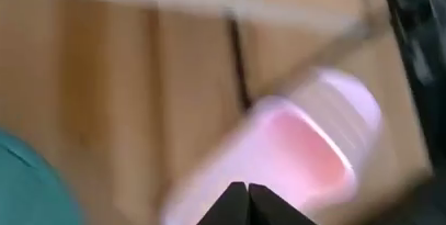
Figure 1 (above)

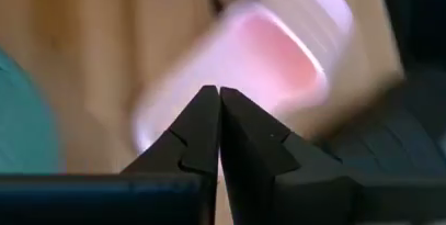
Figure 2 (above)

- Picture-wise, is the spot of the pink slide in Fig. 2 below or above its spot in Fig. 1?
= above
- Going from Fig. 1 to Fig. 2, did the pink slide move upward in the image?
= yes
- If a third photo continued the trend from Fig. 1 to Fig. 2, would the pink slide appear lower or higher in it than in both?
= higher
